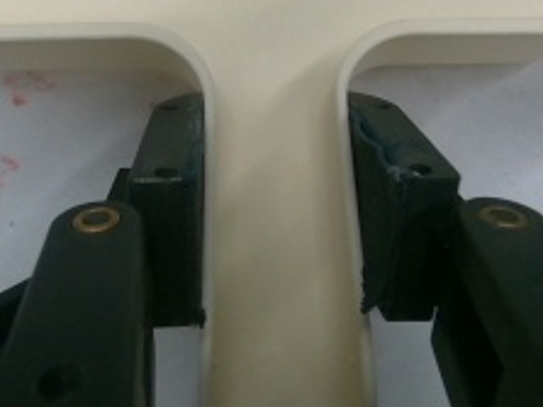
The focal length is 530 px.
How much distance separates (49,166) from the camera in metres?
0.120

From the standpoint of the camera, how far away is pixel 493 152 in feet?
0.407

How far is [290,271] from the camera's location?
0.098 metres

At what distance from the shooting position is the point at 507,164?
12.4cm

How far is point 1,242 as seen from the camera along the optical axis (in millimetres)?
118

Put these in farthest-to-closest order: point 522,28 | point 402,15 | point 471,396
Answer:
point 402,15, point 522,28, point 471,396

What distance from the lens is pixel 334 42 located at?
10.8 centimetres

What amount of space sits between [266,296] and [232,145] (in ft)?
0.096

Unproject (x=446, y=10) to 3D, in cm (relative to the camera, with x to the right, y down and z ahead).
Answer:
(3.7, -4.1, 11.1)

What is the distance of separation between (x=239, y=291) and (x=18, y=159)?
6.4cm

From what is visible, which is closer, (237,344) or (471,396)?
(471,396)

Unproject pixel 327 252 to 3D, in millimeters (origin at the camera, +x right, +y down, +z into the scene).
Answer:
(10, 9, 98)

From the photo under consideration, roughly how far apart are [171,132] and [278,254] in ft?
0.101

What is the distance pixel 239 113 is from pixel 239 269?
0.030m

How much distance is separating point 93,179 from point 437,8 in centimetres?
8.4

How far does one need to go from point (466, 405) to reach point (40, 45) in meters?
0.086

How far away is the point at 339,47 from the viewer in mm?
108

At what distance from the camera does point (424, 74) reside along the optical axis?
0.401ft

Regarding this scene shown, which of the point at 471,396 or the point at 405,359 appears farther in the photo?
the point at 405,359

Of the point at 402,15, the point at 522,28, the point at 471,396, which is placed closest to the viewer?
the point at 471,396

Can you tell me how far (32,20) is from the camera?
0.346 feet

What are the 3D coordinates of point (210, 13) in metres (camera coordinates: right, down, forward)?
(-0.013, -0.040, 0.108)
